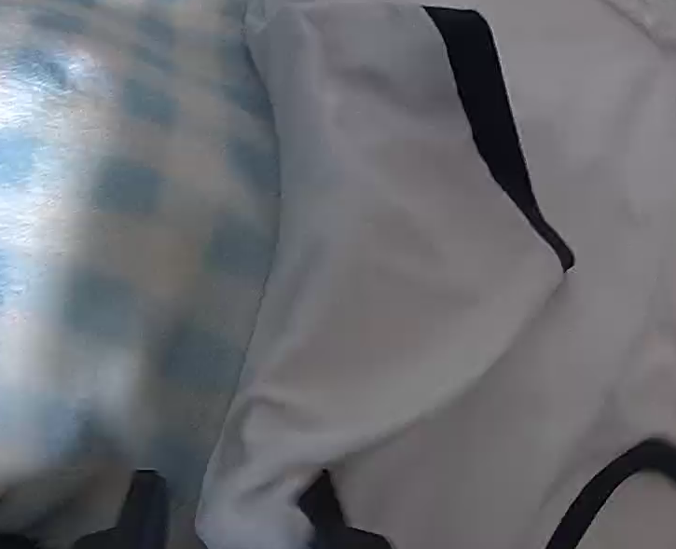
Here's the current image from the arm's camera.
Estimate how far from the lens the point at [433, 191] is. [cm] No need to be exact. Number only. 16
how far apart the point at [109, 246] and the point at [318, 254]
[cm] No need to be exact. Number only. 5
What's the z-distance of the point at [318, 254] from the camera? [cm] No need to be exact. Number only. 14
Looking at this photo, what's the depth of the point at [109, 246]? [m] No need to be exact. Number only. 0.12
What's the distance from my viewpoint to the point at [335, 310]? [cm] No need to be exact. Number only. 13
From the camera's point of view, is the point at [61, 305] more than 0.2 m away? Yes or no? no
